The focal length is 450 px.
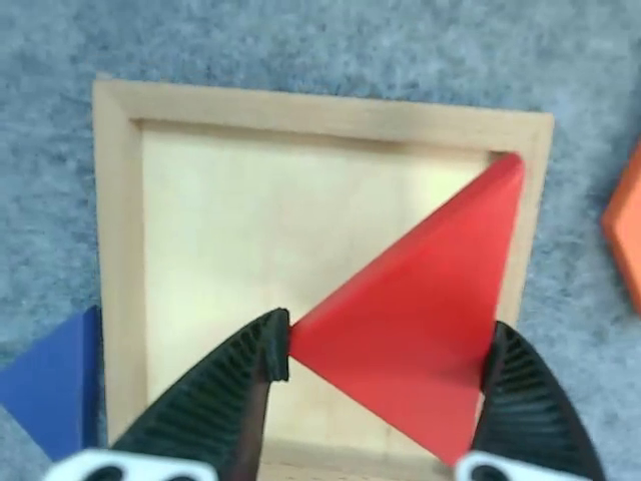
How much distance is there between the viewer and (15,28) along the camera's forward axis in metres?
0.129

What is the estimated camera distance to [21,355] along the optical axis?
14.3 centimetres

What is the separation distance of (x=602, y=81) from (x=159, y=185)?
0.125 metres

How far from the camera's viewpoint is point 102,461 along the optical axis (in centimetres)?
7.1

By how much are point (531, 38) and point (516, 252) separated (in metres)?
0.056

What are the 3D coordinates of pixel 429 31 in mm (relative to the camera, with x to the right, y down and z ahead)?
(26, -55, 120)

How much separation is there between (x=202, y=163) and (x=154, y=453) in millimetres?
80

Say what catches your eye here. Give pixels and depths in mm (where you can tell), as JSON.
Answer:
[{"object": "red triangle", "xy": [421, 302]}, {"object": "wooden tray", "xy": [115, 252], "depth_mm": 134}]

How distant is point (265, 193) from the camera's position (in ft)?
0.432

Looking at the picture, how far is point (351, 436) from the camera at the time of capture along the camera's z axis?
0.145 metres

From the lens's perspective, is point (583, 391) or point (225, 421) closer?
point (225, 421)

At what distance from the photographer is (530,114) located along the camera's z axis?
11.5 cm

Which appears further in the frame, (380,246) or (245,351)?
(380,246)

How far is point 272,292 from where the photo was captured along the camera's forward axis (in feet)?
0.453

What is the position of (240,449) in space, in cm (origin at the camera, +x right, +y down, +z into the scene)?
(-1.6, 3.7, 8.0)

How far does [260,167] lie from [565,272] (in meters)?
0.093

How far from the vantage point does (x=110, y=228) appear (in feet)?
0.436

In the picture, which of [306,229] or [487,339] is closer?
[487,339]
